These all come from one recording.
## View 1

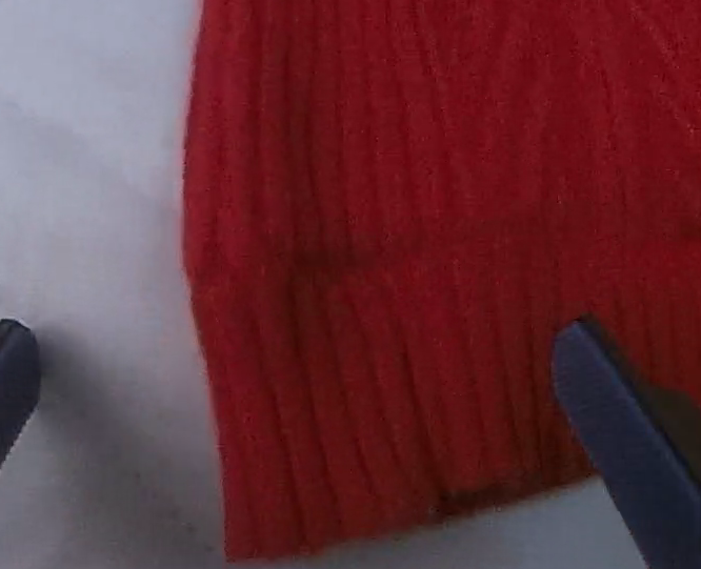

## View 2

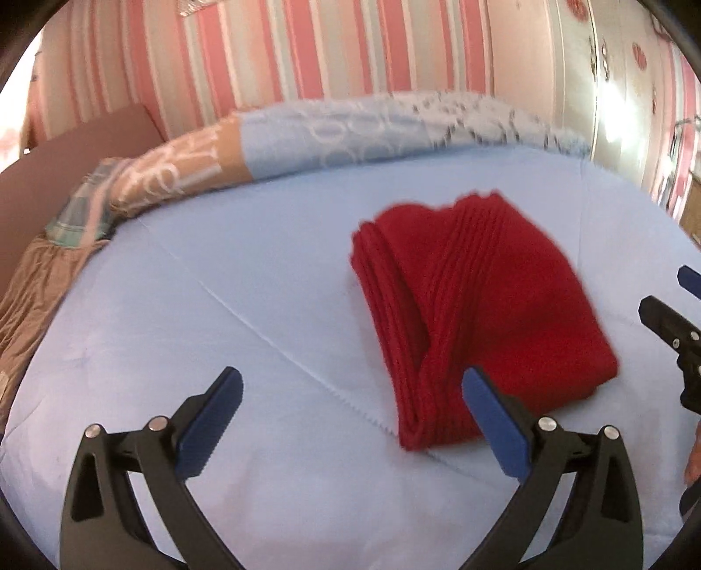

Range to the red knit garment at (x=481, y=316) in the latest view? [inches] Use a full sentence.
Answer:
The distance from the camera to the red knit garment at (x=481, y=316) in the latest view is 7.2 in.
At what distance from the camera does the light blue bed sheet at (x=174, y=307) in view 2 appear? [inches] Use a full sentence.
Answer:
The z-distance from the camera to the light blue bed sheet at (x=174, y=307) in view 2 is 12.4 in.
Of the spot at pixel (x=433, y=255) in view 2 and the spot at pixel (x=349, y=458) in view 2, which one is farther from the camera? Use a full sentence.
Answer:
Of the spot at pixel (x=349, y=458) in view 2 and the spot at pixel (x=433, y=255) in view 2, the one sitting further away is the spot at pixel (x=433, y=255) in view 2.
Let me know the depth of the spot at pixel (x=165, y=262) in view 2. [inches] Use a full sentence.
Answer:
The spot at pixel (x=165, y=262) in view 2 appears at a camera distance of 16.4 in.
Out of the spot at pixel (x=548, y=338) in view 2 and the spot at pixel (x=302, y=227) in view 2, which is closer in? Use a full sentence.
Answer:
Between the spot at pixel (x=548, y=338) in view 2 and the spot at pixel (x=302, y=227) in view 2, the lens is nearest to the spot at pixel (x=548, y=338) in view 2.
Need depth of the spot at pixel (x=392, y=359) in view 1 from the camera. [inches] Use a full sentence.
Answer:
The camera sees the spot at pixel (x=392, y=359) in view 1 at a depth of 4.9 in.
